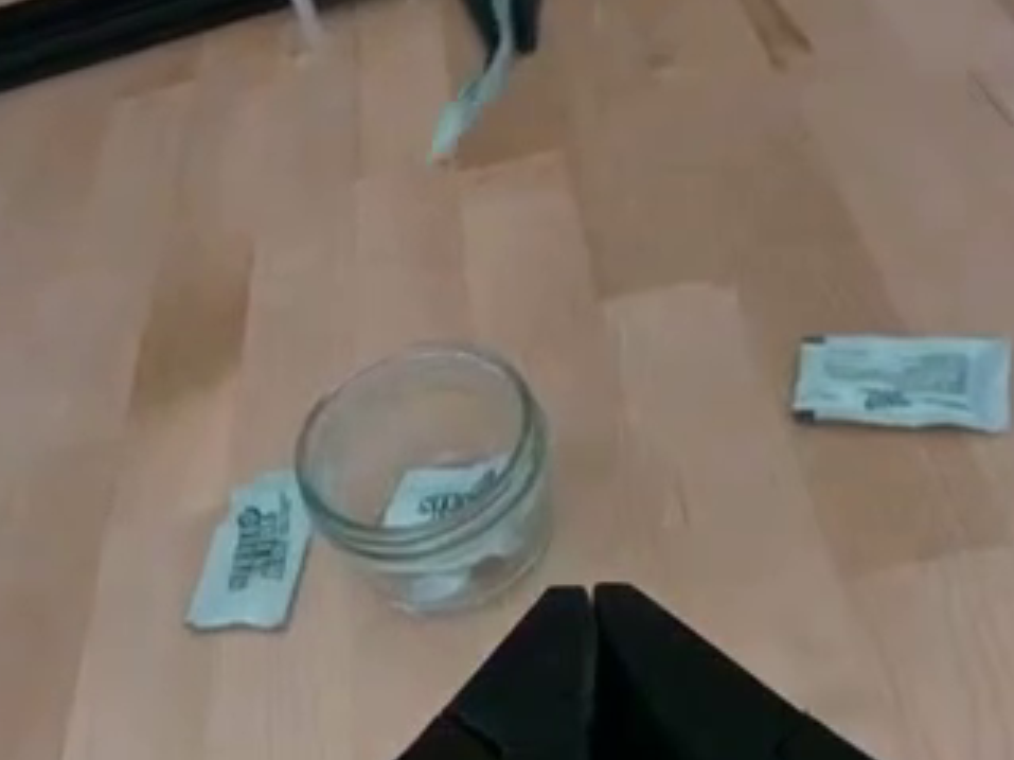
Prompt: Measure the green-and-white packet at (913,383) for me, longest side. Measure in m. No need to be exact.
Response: 0.06 m

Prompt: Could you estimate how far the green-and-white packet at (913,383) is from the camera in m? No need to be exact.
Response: 0.32 m

